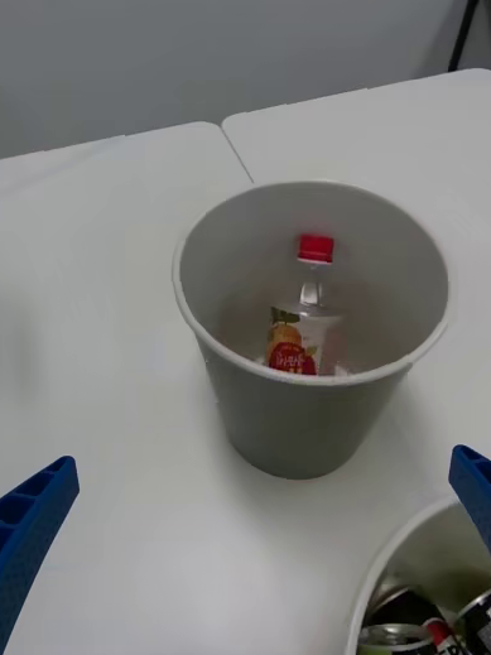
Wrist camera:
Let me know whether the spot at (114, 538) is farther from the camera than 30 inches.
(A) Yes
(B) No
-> B
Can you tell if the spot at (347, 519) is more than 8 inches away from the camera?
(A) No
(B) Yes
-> B
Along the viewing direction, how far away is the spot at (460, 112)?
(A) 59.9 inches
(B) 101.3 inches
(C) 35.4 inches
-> C
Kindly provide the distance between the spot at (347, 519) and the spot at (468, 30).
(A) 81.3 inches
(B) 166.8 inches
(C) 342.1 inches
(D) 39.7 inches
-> A
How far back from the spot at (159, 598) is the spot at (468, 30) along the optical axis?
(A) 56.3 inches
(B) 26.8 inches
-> A
